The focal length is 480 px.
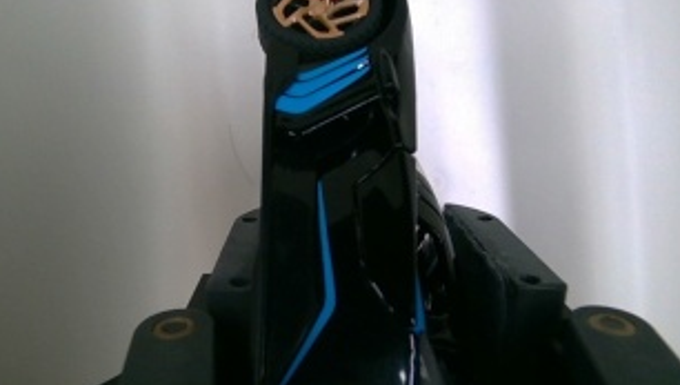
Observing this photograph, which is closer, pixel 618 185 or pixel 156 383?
pixel 156 383

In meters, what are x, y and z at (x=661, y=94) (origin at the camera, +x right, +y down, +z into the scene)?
(0.125, -0.038, 0.194)

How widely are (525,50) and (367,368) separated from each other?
160 millimetres

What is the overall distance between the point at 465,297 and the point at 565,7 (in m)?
0.153

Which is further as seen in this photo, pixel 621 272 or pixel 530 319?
pixel 621 272

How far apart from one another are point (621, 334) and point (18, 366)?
0.665 feet

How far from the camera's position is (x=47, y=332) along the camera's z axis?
0.587 feet

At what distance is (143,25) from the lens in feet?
0.589

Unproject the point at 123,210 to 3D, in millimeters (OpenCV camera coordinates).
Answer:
(-83, 7, 180)

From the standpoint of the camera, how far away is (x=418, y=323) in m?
0.070

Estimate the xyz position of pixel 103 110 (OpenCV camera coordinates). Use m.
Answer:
(-0.089, -0.031, 0.179)

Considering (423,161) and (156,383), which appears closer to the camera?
(156,383)

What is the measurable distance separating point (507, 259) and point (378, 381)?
0.096ft

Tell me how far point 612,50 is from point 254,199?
0.491ft

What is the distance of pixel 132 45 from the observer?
0.589 ft

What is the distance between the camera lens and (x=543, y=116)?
19.0 cm

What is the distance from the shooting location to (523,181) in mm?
190

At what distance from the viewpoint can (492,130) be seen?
0.189m

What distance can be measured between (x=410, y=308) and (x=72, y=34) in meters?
0.171

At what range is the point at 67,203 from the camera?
179 mm

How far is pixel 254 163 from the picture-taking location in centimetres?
18.4
